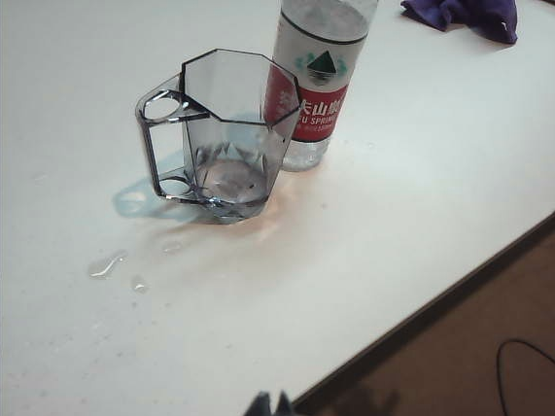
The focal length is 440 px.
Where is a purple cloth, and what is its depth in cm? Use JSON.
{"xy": [464, 15], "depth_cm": 65.3}
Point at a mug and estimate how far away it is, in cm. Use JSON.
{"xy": [225, 136], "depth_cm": 28.6}
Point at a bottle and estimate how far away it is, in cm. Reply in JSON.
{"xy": [316, 84], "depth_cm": 32.8}
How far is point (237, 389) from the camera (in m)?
0.275
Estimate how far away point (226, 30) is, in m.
0.518
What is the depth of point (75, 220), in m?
0.322
